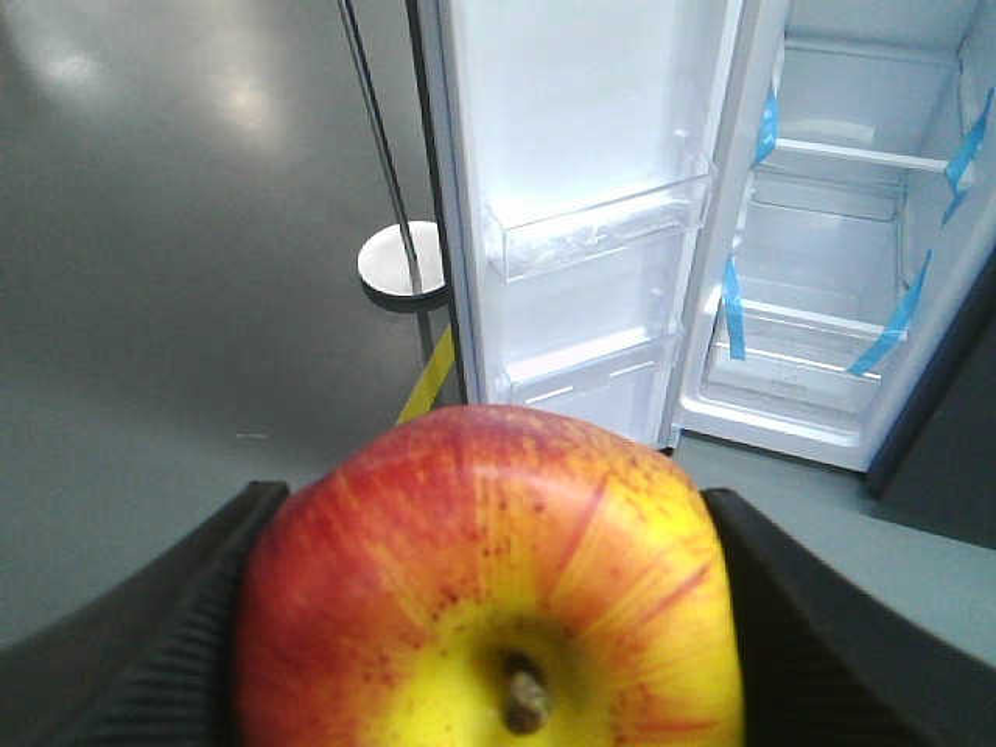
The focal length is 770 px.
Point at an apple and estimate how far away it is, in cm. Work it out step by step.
Pixel: (489, 578)
Opposite edges: (248, 576), (725, 576)
Apparent size = 725 - 248 = 477 px
Actual size ≈ 5.8 cm
Depth = focal length · actual size / apparent size = 770 · 5.8 / 477 = 9.4 cm
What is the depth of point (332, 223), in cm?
210.6
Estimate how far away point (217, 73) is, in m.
2.705
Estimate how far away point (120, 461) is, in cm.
161.7
